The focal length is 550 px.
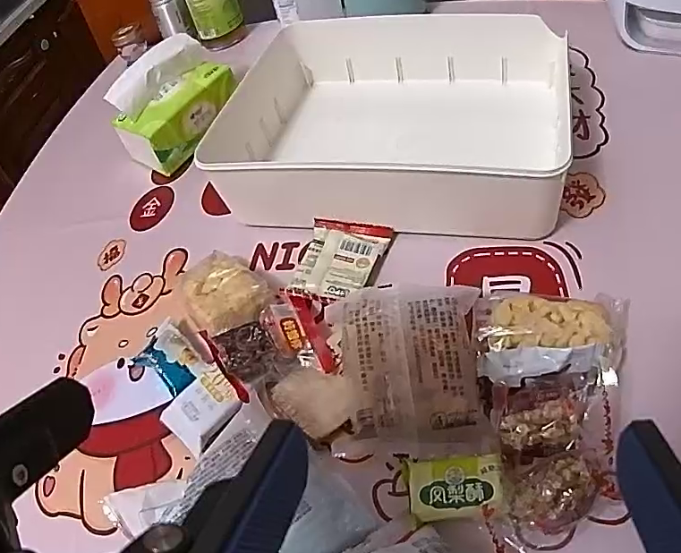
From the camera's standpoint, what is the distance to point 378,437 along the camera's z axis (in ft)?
1.115

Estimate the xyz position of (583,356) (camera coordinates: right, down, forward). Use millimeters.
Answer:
(152, 51, 317)

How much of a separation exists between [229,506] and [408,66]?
0.576 metres

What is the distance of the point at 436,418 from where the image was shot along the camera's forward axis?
329 millimetres

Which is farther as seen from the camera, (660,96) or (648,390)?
(660,96)

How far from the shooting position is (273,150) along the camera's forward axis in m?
0.578

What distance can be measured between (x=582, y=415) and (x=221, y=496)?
0.279 m

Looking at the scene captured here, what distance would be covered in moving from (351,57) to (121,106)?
269 millimetres

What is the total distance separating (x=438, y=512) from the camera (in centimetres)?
30.9

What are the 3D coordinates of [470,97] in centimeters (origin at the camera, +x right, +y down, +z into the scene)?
(13.6, -19.6, 56.3)

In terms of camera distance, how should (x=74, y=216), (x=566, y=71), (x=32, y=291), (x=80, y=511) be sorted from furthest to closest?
(x=74, y=216) → (x=32, y=291) → (x=566, y=71) → (x=80, y=511)

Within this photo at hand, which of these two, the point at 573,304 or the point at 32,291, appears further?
the point at 32,291

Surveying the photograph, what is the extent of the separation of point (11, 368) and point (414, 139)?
490mm

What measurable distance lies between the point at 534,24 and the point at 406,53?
147mm

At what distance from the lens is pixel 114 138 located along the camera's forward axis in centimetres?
70.4

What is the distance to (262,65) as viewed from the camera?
55.0 cm

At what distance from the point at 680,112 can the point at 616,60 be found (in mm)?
118

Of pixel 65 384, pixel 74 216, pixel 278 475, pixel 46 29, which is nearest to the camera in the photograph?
pixel 278 475

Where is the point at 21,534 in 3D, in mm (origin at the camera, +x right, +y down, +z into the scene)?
(-296, 218, 386)

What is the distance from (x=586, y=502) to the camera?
0.283 metres

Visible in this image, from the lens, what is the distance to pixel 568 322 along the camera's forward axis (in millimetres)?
350

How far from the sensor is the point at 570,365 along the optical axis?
0.321 m
